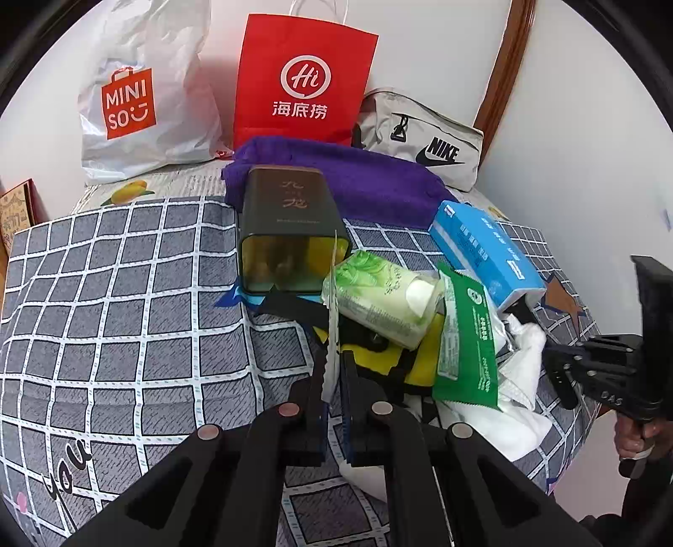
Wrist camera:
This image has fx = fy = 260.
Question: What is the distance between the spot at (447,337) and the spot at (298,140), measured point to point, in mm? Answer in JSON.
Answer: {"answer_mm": 410}

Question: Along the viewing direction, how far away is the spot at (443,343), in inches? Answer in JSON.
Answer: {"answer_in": 5.8}

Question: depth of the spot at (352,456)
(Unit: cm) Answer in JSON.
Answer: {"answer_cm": 6.4}

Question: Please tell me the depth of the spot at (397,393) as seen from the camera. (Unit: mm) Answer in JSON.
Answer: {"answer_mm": 148}

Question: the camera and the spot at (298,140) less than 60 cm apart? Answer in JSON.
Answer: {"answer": true}

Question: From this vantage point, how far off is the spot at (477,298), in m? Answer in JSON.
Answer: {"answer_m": 0.193}

